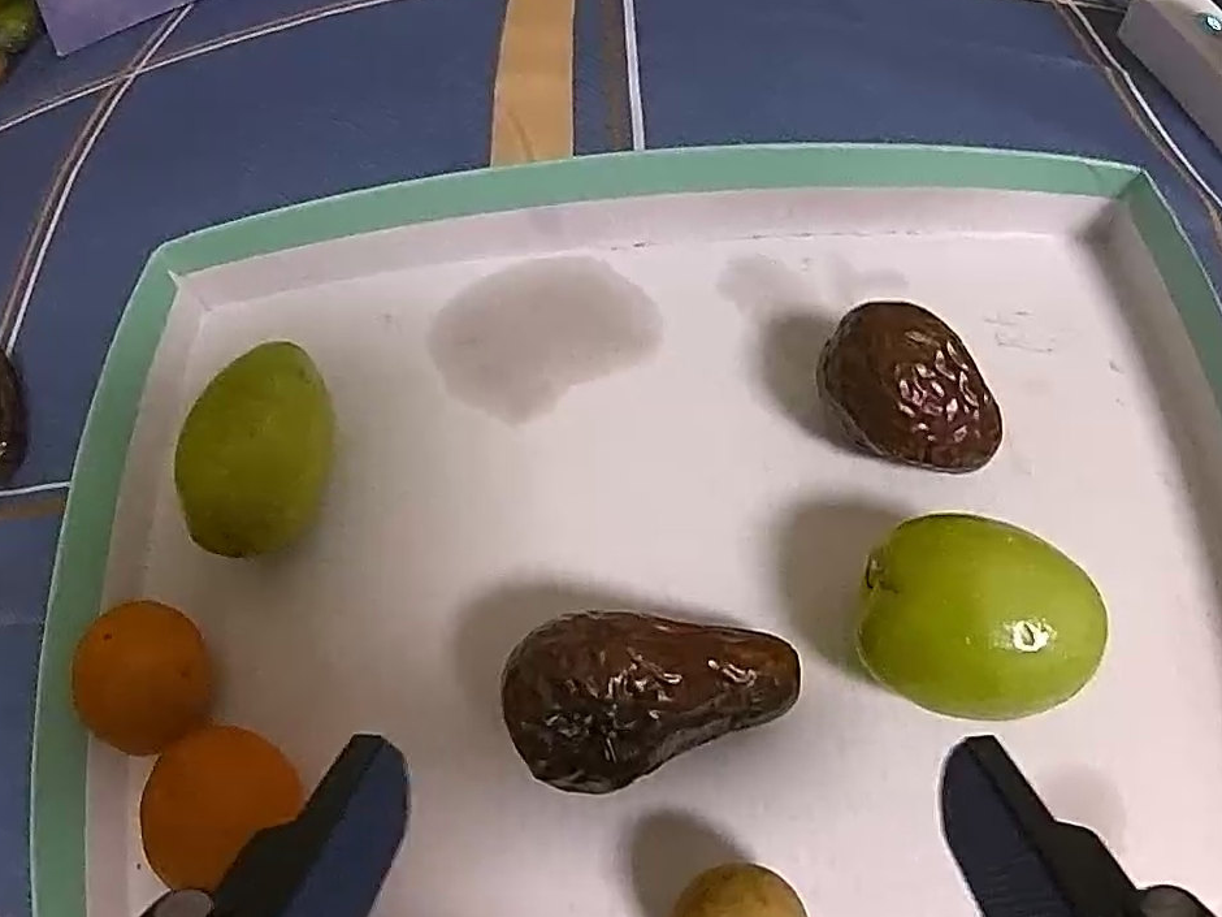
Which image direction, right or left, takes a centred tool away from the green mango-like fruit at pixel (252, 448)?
right
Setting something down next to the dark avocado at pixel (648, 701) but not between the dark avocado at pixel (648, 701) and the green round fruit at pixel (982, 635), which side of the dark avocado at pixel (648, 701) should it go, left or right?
left
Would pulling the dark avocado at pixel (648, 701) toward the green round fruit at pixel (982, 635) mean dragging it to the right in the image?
yes
